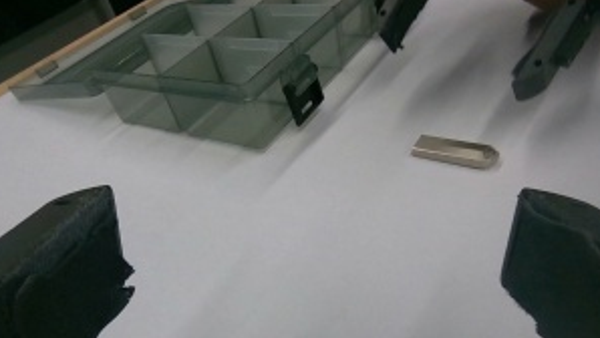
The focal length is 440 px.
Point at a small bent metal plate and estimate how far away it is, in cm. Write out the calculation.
Location: (466, 153)
Edges: (414, 145), (496, 159)
Size in pixels = √((496 − 414)² + (159 − 145)²) = 83 px
Real size ≈ 3.8 cm
Depth = focal length × real size / size in pixels = 440 × 3.8 / 83 = 20.1 cm
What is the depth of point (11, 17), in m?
1.678
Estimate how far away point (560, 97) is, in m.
0.227
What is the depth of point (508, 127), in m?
0.218
